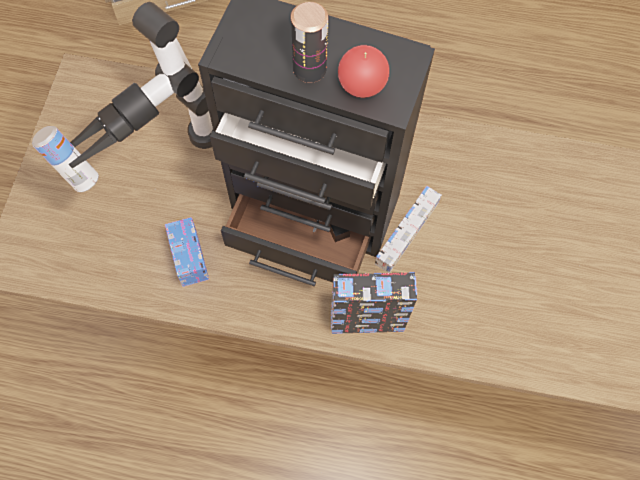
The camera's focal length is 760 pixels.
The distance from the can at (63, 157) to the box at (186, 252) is 1.1 feet.
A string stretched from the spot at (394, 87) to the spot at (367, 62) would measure 0.3 feet.
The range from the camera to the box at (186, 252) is 5.2 feet.
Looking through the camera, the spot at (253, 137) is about 4.6 feet away.
